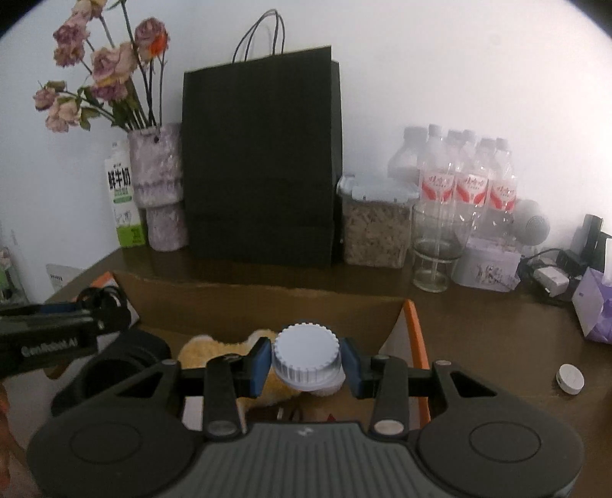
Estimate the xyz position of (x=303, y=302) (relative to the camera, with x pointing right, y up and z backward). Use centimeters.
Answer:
(-0.3, -2.3, -25.0)

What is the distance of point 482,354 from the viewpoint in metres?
0.262

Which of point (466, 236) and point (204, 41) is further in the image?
point (204, 41)

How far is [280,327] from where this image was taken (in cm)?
26.9

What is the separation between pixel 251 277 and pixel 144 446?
0.382 metres

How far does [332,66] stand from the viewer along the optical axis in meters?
0.304

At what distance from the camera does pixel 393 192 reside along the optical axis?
369 millimetres

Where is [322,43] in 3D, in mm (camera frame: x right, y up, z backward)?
(27, 400, -367)

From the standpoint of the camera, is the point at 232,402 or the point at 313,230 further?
the point at 313,230

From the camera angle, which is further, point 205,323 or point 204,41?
point 204,41

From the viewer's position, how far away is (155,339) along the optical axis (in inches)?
10.00

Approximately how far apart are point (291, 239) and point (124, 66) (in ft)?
1.306

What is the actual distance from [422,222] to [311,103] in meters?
0.218

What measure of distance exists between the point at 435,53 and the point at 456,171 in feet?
0.707

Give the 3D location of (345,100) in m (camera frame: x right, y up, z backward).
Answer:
(0.066, 0.297, -0.415)

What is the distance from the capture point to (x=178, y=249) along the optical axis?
1.696ft

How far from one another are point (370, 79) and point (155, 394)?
1.661 ft

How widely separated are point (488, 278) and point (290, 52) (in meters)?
0.432

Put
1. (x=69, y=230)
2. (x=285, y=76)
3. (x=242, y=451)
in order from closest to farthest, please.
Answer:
1. (x=242, y=451)
2. (x=285, y=76)
3. (x=69, y=230)

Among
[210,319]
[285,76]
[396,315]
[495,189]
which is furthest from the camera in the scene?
[495,189]

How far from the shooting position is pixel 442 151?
39.1 centimetres

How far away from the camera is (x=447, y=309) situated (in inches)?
13.23

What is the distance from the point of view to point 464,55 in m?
0.317
